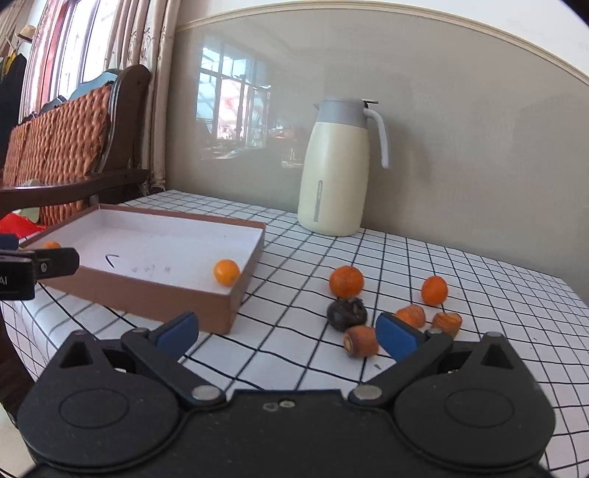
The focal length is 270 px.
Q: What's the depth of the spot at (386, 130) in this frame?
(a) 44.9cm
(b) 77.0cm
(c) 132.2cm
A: (a)
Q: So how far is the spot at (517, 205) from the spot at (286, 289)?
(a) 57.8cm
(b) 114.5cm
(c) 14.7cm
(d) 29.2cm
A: (a)
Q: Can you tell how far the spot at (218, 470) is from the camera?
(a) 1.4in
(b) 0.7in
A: (a)
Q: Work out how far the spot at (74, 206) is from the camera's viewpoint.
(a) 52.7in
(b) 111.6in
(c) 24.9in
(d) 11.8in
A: (c)
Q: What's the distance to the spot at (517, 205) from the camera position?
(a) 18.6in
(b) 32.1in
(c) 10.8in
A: (a)
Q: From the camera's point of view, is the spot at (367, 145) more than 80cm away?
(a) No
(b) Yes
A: (a)
